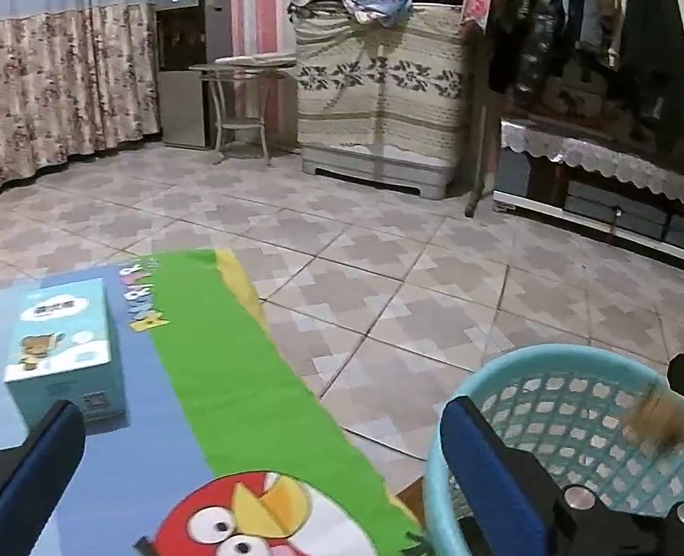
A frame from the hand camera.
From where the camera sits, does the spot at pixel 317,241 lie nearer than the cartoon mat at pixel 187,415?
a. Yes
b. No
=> b
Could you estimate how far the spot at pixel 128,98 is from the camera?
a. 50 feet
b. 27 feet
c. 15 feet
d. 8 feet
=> d
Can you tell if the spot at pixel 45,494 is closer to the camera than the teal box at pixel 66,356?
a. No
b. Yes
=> b
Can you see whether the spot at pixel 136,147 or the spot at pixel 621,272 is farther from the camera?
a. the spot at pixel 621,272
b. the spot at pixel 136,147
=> b
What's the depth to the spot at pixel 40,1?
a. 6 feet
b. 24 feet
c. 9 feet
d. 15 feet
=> a
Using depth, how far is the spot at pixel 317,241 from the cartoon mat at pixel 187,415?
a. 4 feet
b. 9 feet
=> a
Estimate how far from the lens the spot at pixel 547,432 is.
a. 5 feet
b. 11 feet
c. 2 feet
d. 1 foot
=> d
